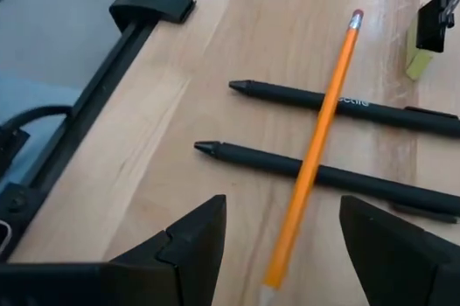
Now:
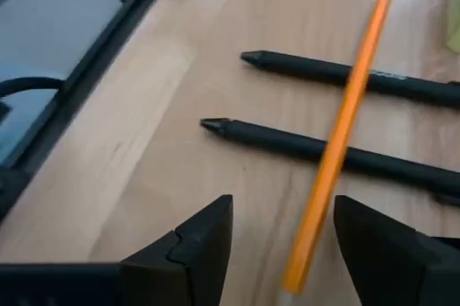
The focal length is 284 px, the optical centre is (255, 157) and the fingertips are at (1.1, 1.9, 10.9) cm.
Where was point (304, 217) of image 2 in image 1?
[283, 225]
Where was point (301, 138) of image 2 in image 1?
[281, 158]
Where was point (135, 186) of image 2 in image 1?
[140, 201]
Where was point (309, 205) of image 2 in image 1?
[287, 215]
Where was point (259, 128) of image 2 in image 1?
[245, 150]
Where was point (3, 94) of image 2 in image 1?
[23, 123]
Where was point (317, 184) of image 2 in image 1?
[293, 196]
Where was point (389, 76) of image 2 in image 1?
[355, 103]
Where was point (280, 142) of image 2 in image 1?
[263, 161]
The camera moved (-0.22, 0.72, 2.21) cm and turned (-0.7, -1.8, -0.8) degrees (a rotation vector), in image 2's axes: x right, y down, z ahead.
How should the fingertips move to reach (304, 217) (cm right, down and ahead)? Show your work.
Match in image 1: (283, 225)
Lens distortion: small
Without the rotation = (283, 225) rotated by (0.7, 1.8, 0.8) degrees = (291, 222)
Parallax in x = 291 - 304 = -13 px
Pixels from centre = 291 - 255 = 36 px
Depth = (focal length * move right - pixels from centre * move ahead) / parallax = (284 * (-0.22) - 36 * 2.21) / (-13) = (-62.48 - 79.56) / (-13) = -142.04 / (-13) = 10.9 cm
Right of the camera = (x - centre x) * depth / focal length = (304 - 255) * 10.9 / 284 = 1.9 cm
Down from the camera = (y - centre y) * depth / focal length = (217 - 157) * 10.9 / 284 = 2.3 cm
From the fingertips = (right, down, depth) - fingertips = (1.9, 2.3, 10.9) - (1.1, 1.9, 10.9) = (0.8, 0.4, 0.0) cm
Would closing now pinch that exact spot? yes
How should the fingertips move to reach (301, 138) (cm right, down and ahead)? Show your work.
Match in image 1: (281, 158)
Lens distortion: small
Without the rotation = (281, 158) rotated by (0.7, 1.8, 0.8) degrees = (290, 155)
Parallax in y = 155 - 138 = 17 px
Pixels from centre = 155 - 157 = -2 px
Depth = (focal length * move down - pixels from centre * move ahead) / parallax = (284 * 0.72 - (-2) * 2.21) / 17 = (204.48 - (-4.42)) / 17 = 208.9 / 17 = 12.3 cm
Right of the camera = (x - centre x) * depth / focal length = (301 - 255) * 12.3 / 284 = 2.0 cm
Down from the camera = (y - centre y) * depth / focal length = (138 - 157) * 12.3 / 284 = -0.8 cm
From the fingertips = (right, down, depth) - fingertips = (2.0, -0.8, 12.3) - (1.1, 1.9, 10.9) = (0.9, -2.7, 1.4) cm
Would closing now pinch that exact spot? no
